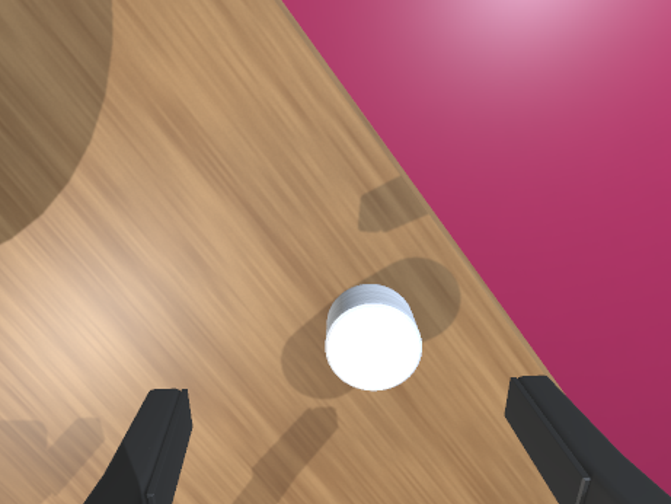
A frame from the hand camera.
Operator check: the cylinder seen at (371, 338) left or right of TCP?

right

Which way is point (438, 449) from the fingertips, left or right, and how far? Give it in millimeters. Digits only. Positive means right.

46

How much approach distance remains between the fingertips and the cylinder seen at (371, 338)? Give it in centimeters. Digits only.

4.1

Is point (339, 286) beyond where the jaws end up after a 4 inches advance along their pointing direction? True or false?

False.

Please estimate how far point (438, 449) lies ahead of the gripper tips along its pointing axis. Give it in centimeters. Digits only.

5.3

